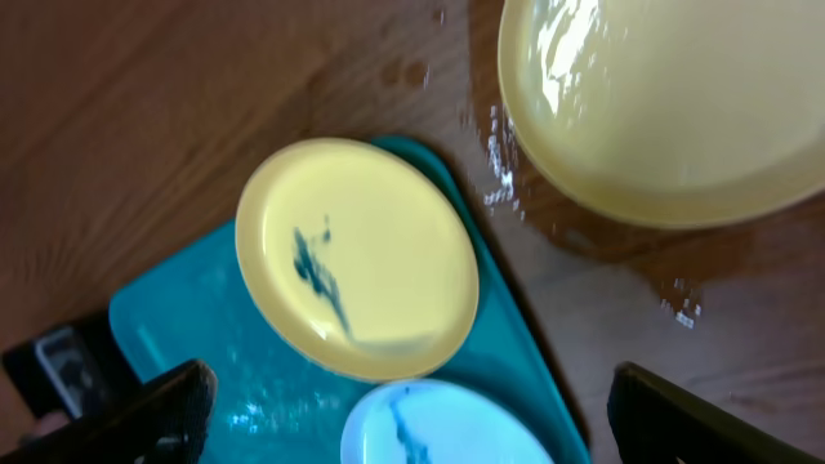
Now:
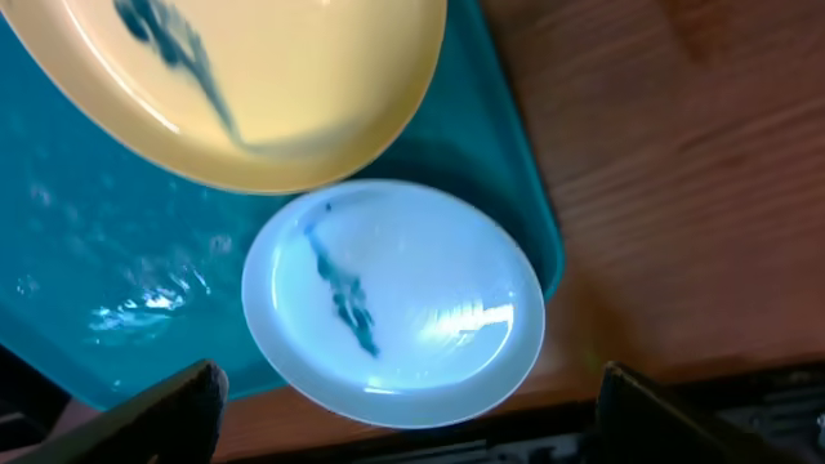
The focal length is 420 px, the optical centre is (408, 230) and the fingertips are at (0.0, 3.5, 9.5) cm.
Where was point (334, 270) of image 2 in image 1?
[409, 437]
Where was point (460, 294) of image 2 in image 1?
out of view
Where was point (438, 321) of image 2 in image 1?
out of view
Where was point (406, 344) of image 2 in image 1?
out of view
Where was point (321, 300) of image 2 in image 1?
[398, 459]
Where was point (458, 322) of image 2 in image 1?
out of view
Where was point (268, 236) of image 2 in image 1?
[365, 404]
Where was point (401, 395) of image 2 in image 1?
out of view
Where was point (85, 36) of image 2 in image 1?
[276, 276]
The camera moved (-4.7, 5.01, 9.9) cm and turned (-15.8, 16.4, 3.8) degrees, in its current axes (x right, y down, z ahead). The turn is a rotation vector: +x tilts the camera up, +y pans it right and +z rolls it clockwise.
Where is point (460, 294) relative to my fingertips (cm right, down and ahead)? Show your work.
In image 1: out of view, so can't triangulate
Depth ≈ 26.2 cm
Right of the camera = (x − centre x) × depth ÷ focal length = (460 − 408) × 26.2 ÷ 420 = 3.2 cm
Down from the camera = (y − centre y) × depth ÷ focal length = (294 − 230) × 26.2 ÷ 420 = 4.0 cm
Offset = (right, down, depth) − fingertips = (3.2, 4.0, 26.2) − (0.0, 3.5, 9.5) = (3.2, 0.5, 16.7) cm
If I closed now, would that point be between the fingertips? no
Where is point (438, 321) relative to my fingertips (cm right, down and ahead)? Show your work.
In image 1: out of view, so can't triangulate
Depth ≈ 27.4 cm
Right of the camera = (x − centre x) × depth ÷ focal length = (438 − 408) × 27.4 ÷ 420 = 2.0 cm
Down from the camera = (y − centre y) × depth ÷ focal length = (321 − 230) × 27.4 ÷ 420 = 5.9 cm
Offset = (right, down, depth) − fingertips = (2.0, 5.9, 27.4) − (0.0, 3.5, 9.5) = (2.0, 2.4, 17.9) cm
If I closed now, would that point be between the fingertips? no
